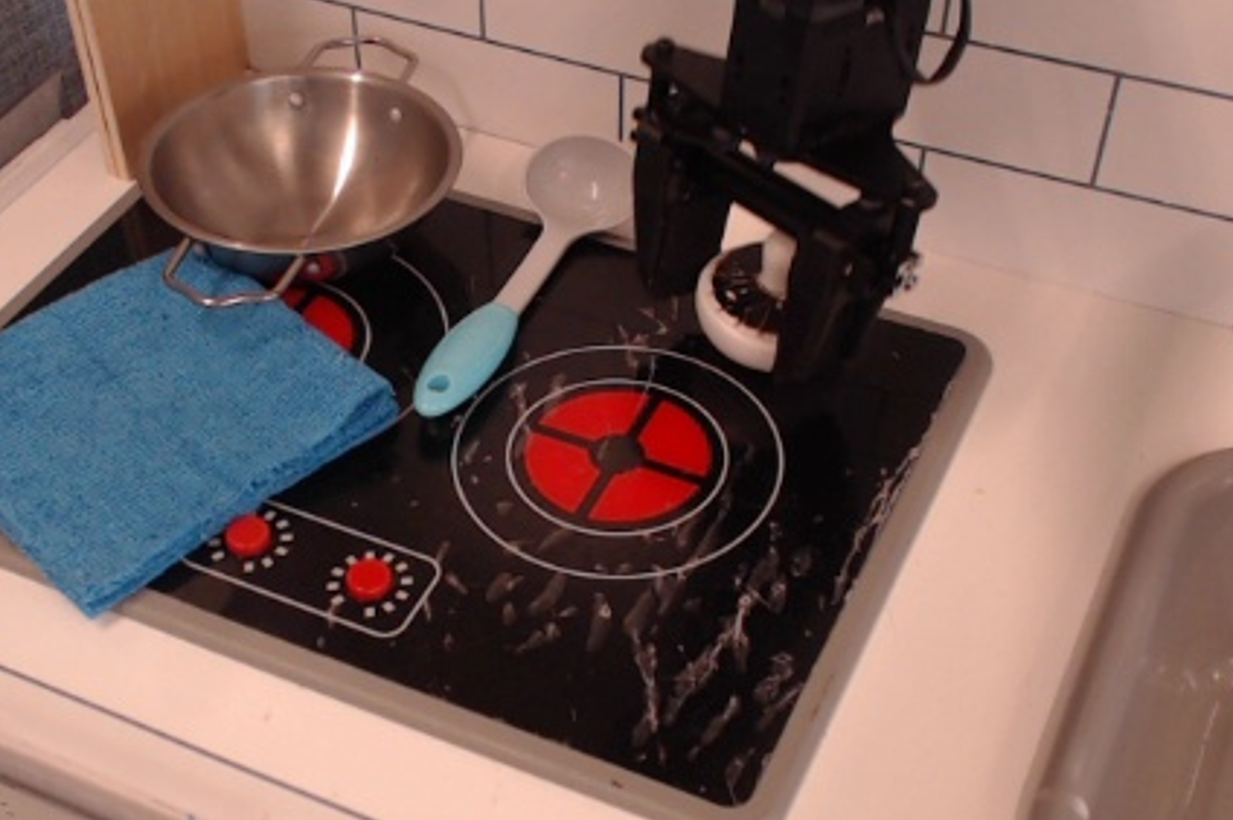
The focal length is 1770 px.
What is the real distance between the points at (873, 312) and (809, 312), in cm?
2.4
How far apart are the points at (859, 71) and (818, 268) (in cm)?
5.2
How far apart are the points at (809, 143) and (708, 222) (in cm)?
6.5
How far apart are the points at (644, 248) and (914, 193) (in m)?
0.096
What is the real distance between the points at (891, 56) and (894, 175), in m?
0.039
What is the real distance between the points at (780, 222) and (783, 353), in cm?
3.5
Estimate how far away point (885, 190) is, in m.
0.437
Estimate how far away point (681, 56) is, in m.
0.490
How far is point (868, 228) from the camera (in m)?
0.447
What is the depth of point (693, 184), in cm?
49.9
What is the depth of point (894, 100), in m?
0.470
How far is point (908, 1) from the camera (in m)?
0.452
